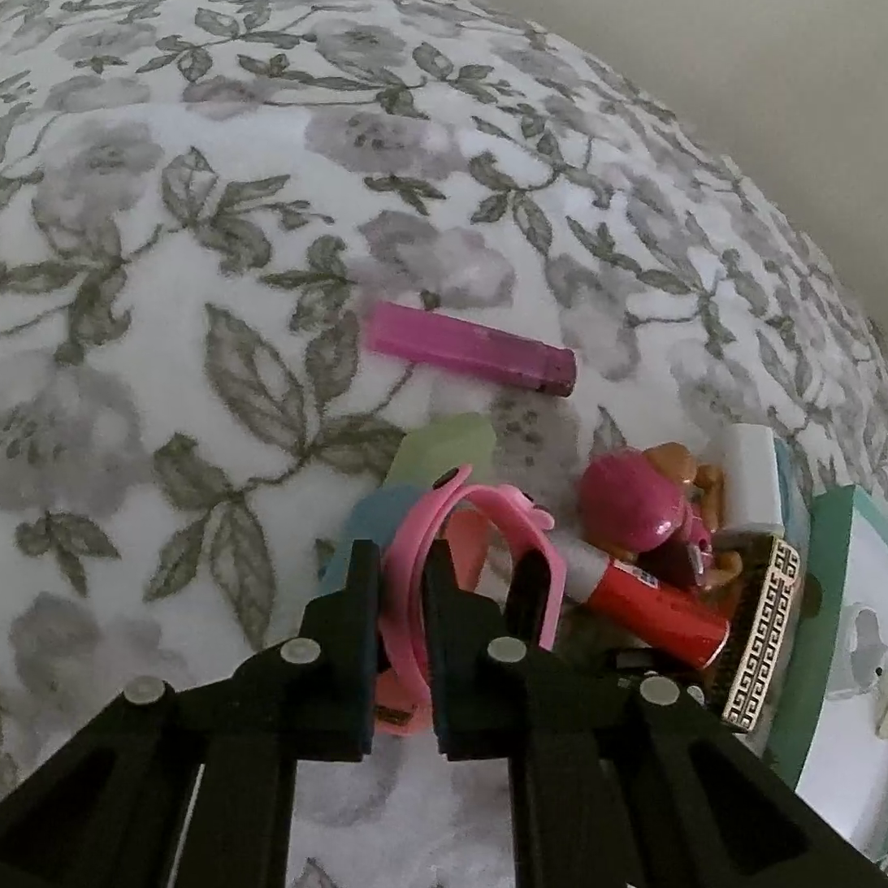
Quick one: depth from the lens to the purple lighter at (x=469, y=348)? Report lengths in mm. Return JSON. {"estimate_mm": 175}
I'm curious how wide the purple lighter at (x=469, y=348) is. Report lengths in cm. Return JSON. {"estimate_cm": 1.9}
